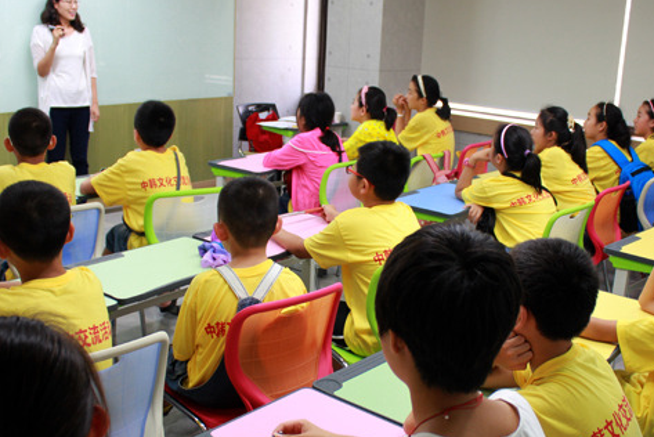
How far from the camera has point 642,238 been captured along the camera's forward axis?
3.47 metres

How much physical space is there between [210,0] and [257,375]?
218 inches

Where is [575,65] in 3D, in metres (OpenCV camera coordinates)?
(2.45, -1.50, 7.35)

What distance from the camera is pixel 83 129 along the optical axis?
20.0 ft

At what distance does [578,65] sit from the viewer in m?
7.33

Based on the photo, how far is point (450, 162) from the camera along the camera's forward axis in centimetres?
602

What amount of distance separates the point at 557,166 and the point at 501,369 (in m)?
2.81

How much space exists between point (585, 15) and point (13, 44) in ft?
16.8

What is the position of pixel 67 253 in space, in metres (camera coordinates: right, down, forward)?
(-1.14, 0.16, 3.31)

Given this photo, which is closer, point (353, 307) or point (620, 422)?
point (620, 422)

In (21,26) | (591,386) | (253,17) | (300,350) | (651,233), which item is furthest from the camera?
(253,17)

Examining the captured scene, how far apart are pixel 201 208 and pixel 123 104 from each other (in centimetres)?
330

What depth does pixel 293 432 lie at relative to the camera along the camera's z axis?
1.55 m

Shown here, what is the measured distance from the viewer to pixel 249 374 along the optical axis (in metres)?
2.14

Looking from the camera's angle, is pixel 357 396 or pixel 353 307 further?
pixel 353 307

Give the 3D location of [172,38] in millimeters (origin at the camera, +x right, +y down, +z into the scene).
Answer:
(-1375, -1601, 6765)

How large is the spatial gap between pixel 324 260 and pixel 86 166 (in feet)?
12.6

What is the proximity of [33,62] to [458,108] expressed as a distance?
4.46 m

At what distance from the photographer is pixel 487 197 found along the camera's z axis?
3.97m

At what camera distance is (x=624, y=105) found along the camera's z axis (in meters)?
7.13

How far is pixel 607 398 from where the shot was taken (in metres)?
1.52

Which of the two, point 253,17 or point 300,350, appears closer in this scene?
point 300,350

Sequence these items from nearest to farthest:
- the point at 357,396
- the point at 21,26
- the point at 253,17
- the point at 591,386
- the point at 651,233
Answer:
the point at 591,386, the point at 357,396, the point at 651,233, the point at 21,26, the point at 253,17
